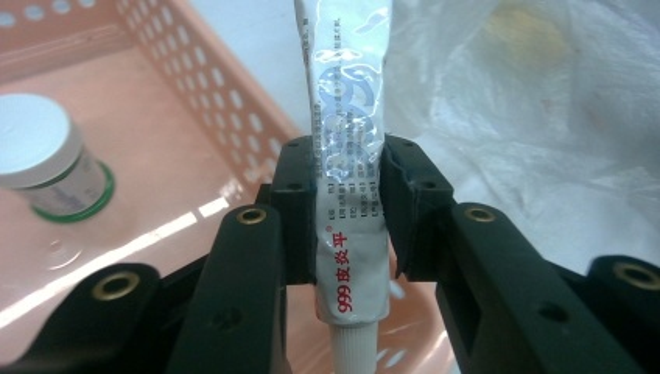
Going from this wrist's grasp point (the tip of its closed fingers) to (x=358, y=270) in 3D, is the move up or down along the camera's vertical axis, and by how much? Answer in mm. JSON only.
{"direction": "down", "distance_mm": 26}

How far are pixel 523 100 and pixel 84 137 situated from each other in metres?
0.329

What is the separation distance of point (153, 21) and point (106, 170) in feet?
0.283

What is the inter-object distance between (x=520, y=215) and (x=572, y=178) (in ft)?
0.215

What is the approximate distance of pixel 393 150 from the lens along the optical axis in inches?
3.59

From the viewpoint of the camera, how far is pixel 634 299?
0.059 meters

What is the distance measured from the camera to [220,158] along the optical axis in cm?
20.8

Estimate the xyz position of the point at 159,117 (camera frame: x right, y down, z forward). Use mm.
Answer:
(-109, -44, 214)

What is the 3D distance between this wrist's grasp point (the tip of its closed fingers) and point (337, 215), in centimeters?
2.0

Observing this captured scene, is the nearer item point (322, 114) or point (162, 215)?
point (322, 114)

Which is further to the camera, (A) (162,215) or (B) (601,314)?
(A) (162,215)

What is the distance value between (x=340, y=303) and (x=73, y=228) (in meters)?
0.163

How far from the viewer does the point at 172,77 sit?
20.7 cm

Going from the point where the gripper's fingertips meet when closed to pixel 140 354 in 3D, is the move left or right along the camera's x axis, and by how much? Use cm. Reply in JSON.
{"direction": "left", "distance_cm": 3.6}

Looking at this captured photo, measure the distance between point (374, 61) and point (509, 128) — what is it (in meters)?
0.228

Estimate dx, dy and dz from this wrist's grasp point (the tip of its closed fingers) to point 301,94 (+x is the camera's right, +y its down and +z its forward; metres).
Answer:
(-0.026, -0.063, 0.139)

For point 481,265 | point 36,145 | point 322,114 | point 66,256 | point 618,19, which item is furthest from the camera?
point 618,19

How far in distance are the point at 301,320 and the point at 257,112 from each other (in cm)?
10.9

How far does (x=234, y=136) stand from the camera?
17.6cm

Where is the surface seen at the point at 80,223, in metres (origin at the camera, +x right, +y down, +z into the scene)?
(-0.133, 0.019, 0.177)

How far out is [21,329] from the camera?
6.04 inches

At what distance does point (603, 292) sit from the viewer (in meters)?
0.063

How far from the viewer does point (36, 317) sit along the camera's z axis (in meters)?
0.157

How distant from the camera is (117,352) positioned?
0.049 metres

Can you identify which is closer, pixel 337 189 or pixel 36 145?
pixel 337 189

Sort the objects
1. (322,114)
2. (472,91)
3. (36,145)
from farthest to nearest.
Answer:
(472,91)
(36,145)
(322,114)

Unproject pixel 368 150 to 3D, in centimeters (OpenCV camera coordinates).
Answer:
(1.0, -1.0, 8.9)
